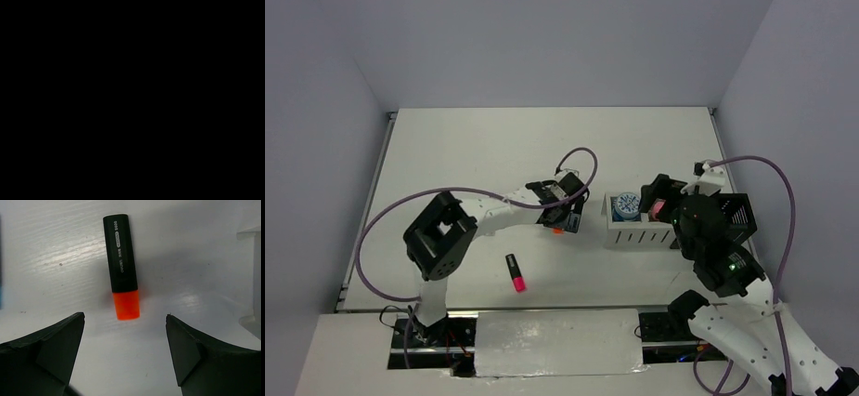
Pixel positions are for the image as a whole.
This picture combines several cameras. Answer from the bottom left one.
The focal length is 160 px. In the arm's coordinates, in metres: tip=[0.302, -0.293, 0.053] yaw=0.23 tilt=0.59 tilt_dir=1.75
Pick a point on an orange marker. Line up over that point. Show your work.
Orange marker: pixel (122, 277)
Spot straight below the gripper: (123, 308)
Error right in the picture ≈ -0.001 m
Error up in the picture ≈ 0.034 m
Picture right, in the arm's axes = (cos(yaw), sin(yaw)) = (cos(0.23), sin(0.23)) = (0.974, 0.228)
Picture up, in the arm's axes = (-sin(yaw), cos(yaw)) = (-0.228, 0.974)
Move = error right · picture right + error up · picture up = -0.001 · (0.974, 0.228) + 0.034 · (-0.228, 0.974) = (-0.009, 0.033) m
Target = tip + move = (0.302, -0.293) + (-0.009, 0.033) = (0.293, -0.260) m
Distance to move = √((-0.009)² + 0.033²) = 0.034 m
Lined up already (within 0.02 m)? 0.034 ≥ 0.02, so no
